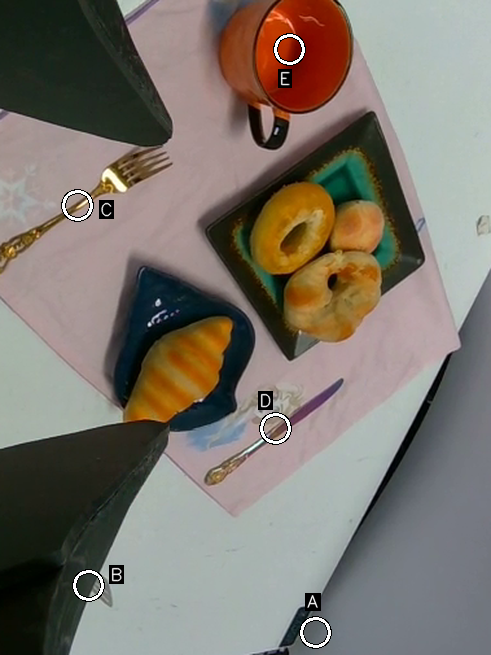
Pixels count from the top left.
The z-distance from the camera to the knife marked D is 68 cm.
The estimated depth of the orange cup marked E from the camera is 45 cm.
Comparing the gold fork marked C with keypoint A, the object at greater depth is keypoint A.
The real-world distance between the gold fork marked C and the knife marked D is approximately 39 cm.
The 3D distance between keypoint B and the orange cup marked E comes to 47 cm.
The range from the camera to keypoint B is 9 cm.
